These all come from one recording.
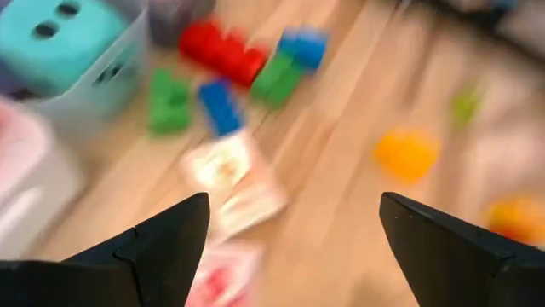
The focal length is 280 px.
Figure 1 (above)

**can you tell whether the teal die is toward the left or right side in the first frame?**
left

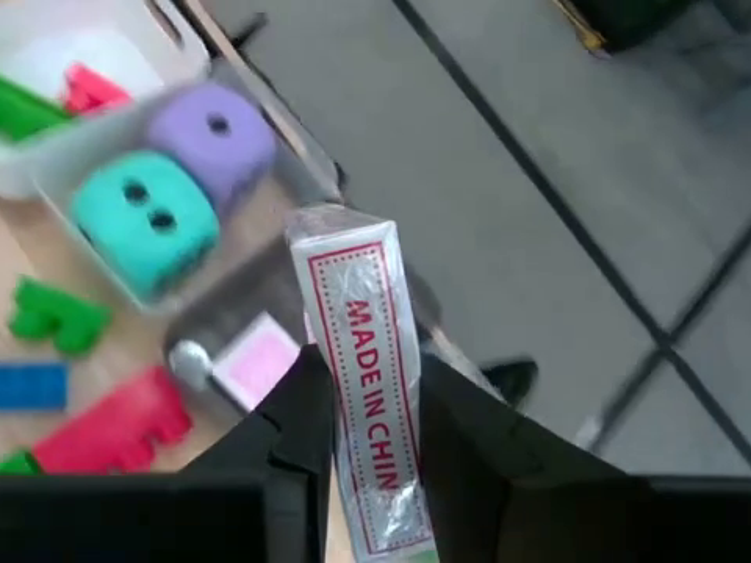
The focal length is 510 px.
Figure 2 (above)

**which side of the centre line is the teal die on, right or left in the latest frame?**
left

